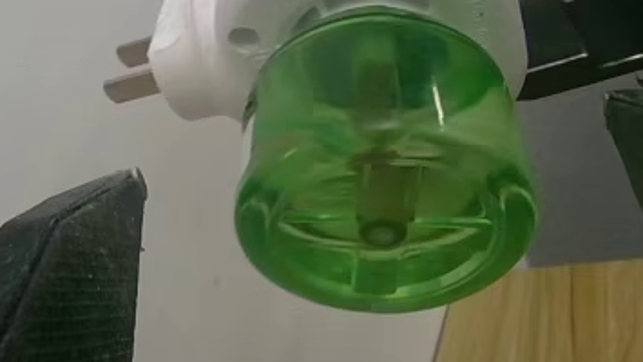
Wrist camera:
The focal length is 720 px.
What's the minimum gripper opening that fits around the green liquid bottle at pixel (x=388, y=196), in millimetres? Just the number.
39

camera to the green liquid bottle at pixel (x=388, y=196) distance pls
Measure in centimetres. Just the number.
10.2

